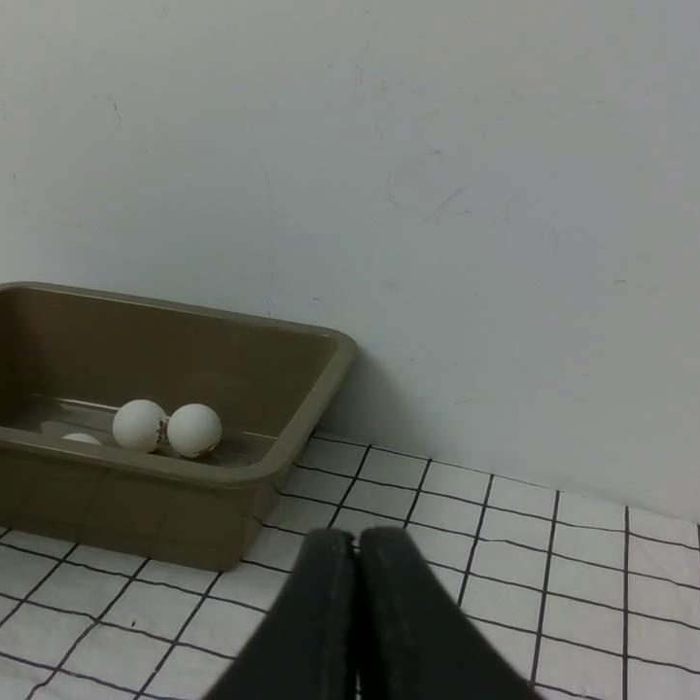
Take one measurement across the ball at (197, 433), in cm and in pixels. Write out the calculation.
Actual size ≈ 3.9 cm
Endpoints: (175, 411), (213, 449)
Size in pixels = √((213 - 175)² + (449 - 411)²) = 54 px
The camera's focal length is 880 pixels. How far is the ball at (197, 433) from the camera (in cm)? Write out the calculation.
Distance = focal length × actual size / size in pixels = 880 × 3.9 / 54 = 63.6 cm
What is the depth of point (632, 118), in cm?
53.5
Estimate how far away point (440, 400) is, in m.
0.662
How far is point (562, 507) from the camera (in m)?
0.631
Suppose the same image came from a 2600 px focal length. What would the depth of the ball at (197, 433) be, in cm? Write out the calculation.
Distance = focal length × actual size / size in pixels = 2600 × 3.9 / 54 = 187.8 cm
